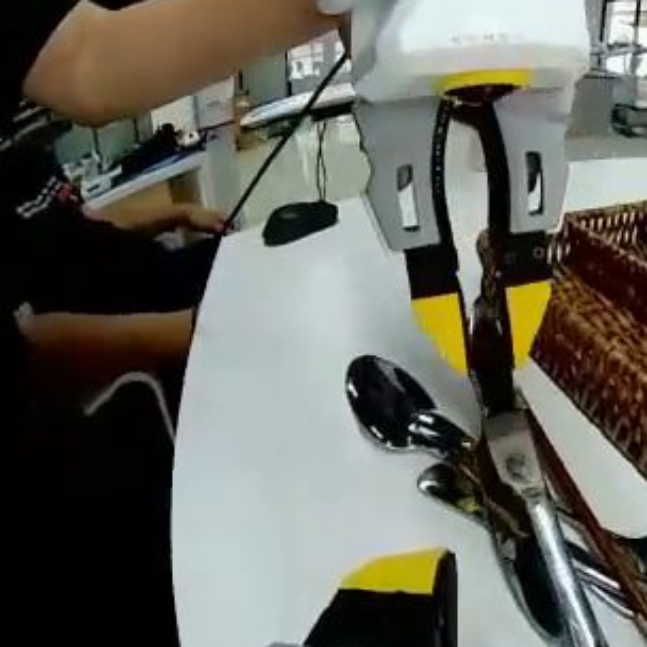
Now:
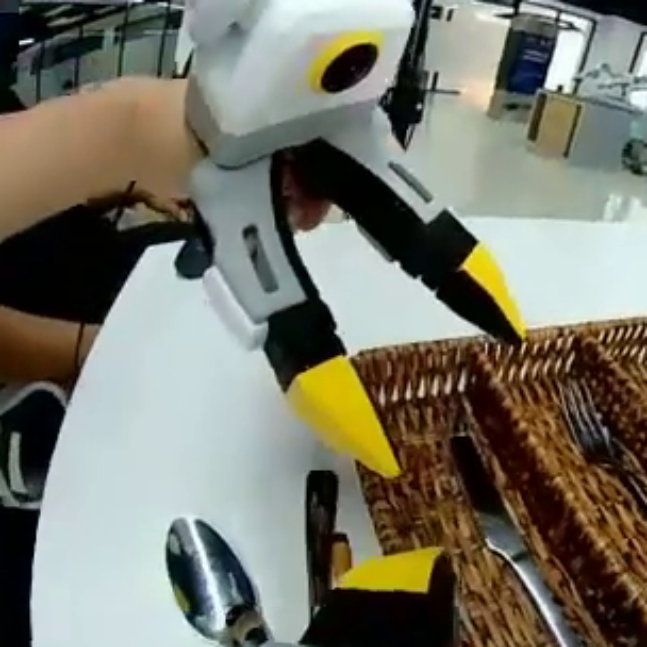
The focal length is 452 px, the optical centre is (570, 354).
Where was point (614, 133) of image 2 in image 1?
[598, 101]
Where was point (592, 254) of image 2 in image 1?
[622, 179]
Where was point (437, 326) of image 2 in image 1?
hidden
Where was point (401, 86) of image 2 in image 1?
hidden
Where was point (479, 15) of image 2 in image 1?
hidden
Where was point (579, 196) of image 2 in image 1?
hidden
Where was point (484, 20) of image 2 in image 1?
hidden
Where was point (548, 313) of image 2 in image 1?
hidden
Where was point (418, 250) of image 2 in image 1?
moved
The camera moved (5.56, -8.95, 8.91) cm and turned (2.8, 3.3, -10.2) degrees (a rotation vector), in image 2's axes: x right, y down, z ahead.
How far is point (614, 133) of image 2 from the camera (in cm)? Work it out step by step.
Match in image 1: (598, 101)
Lens distortion: too large to triangulate
Depth by eye ≈ 439.9 cm
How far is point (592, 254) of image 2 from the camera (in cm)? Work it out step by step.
Match in image 1: (622, 179)
Lens distortion: too large to triangulate
Depth by eye ≈ 57.5 cm
